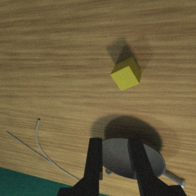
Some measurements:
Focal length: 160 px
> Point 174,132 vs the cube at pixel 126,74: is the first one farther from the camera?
yes
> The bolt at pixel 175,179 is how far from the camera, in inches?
The depth is 14.2 in.
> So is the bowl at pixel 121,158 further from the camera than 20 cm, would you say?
yes
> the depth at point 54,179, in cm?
Approximately 64.3 cm.
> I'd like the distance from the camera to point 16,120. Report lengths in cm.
It's roughly 43.9 cm from the lens.
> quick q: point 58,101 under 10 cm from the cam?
no
